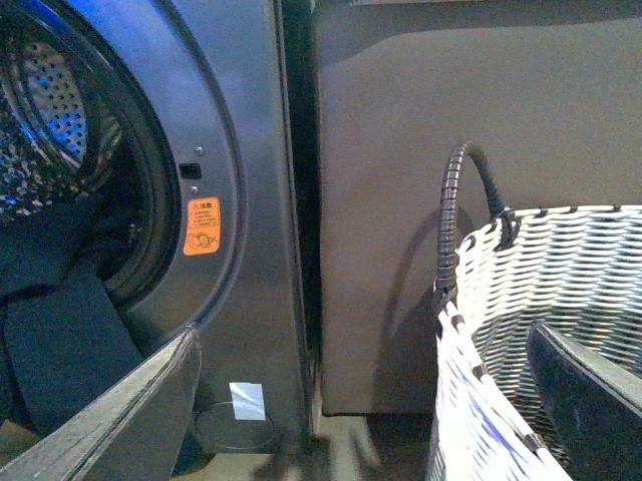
Along the tool axis, the white woven basket @ (563,291) sits beyond the tool tip by 10.6 in.
The left-right offset of the white woven basket @ (563,291) with respect to the end effector is 9.9 in right.
